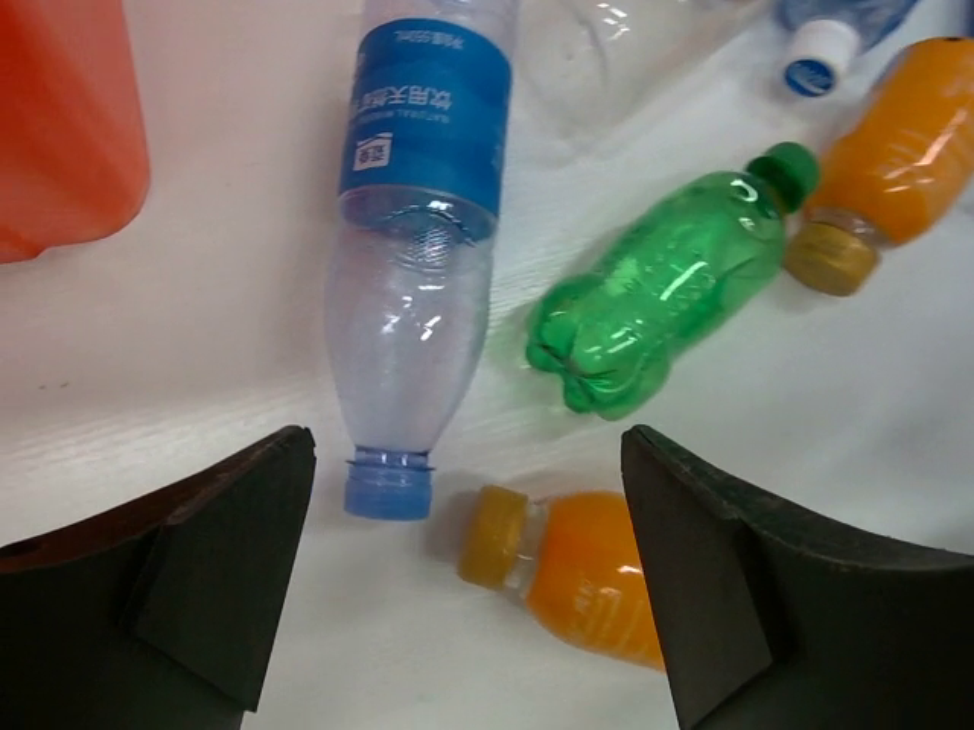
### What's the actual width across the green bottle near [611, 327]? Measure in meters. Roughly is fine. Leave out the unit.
0.06

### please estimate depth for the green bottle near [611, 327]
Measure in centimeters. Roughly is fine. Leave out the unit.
23

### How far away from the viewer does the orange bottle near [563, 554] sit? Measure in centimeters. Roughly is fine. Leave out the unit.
22

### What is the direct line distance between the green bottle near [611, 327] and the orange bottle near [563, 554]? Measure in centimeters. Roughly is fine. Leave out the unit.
9

